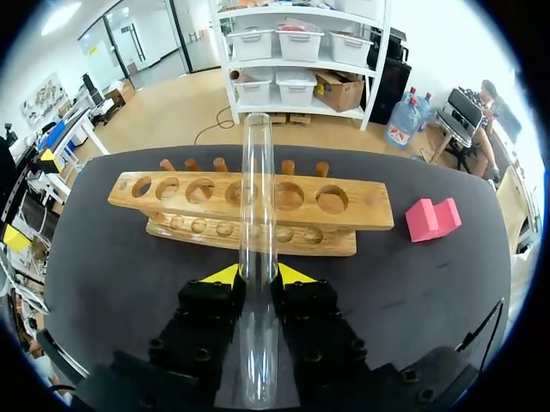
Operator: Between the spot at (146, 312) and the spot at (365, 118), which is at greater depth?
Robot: Looks like the spot at (365, 118).
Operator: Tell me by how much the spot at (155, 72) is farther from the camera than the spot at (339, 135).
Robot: by 138.0 cm
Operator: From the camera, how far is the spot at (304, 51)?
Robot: 85.7 cm or so.
